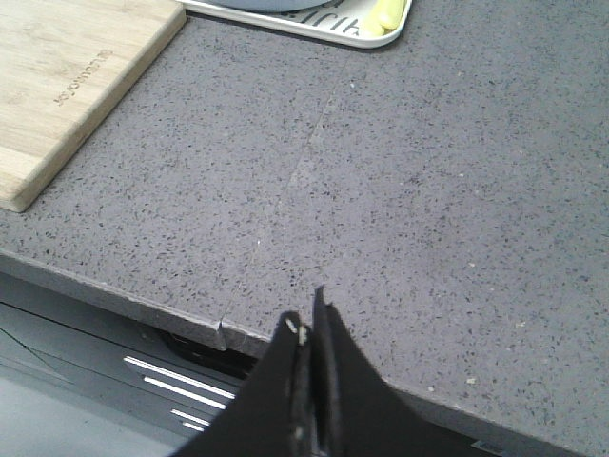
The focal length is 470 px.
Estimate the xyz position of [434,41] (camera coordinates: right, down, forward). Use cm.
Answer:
(12.1, -16.1, 43.2)

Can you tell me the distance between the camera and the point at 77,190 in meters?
0.327

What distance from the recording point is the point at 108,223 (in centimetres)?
31.0

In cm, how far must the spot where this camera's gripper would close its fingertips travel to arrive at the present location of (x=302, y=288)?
16.8

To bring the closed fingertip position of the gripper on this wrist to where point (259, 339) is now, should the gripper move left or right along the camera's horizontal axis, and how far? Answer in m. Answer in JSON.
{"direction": "left", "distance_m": 0.027}

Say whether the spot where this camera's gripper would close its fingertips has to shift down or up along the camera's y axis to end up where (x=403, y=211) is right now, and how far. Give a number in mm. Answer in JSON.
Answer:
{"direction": "up", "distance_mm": 36}

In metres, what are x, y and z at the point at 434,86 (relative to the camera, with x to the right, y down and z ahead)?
(0.112, -0.110, 0.395)

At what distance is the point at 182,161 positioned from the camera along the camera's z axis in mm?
342

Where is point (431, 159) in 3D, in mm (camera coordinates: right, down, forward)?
(96, -43, 347)

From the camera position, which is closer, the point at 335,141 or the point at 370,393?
the point at 370,393

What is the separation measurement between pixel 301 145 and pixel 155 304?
0.510 feet

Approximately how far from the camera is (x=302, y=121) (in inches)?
14.48

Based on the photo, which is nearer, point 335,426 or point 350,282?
point 335,426

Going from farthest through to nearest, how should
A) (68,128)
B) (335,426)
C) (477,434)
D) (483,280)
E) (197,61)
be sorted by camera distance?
(197,61)
(68,128)
(483,280)
(477,434)
(335,426)

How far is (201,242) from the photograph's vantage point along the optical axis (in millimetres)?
302

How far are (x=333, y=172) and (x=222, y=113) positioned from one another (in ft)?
0.345

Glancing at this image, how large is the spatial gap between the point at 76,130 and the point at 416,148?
0.823ft

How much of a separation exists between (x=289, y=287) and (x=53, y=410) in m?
1.049

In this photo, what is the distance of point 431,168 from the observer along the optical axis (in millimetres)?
342

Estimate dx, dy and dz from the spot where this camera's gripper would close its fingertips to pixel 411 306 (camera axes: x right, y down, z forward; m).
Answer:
(0.062, 0.021, 0.162)

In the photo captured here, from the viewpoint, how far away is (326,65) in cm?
40.9

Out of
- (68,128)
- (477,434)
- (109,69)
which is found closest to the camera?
(477,434)

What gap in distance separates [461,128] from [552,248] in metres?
0.115

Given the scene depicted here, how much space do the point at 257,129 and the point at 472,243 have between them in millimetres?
177

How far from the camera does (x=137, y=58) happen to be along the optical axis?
0.391 meters

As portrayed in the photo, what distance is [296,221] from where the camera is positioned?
31.2 cm

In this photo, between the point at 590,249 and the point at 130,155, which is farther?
the point at 130,155
